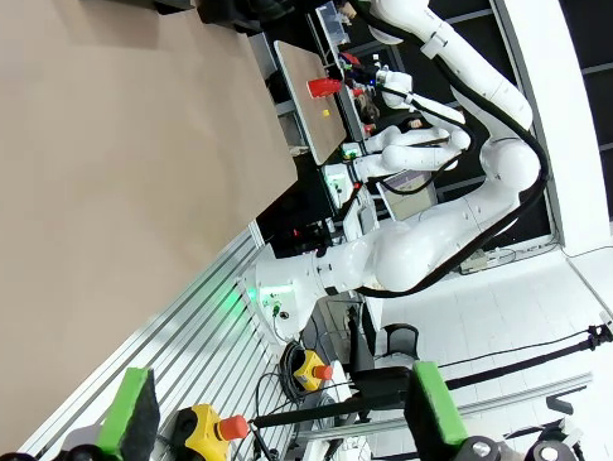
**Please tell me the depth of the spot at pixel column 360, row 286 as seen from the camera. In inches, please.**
40.2 in

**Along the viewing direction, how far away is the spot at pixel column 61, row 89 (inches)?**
16.7 in

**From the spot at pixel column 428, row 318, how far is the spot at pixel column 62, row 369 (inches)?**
146.7 in

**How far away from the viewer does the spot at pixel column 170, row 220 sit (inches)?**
22.4 in

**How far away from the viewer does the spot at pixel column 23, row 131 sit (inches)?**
14.2 in

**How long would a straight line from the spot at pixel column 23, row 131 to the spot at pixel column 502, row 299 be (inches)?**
150.1 in

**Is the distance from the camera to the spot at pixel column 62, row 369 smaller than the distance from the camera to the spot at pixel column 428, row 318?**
yes

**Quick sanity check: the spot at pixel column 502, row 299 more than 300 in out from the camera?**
no

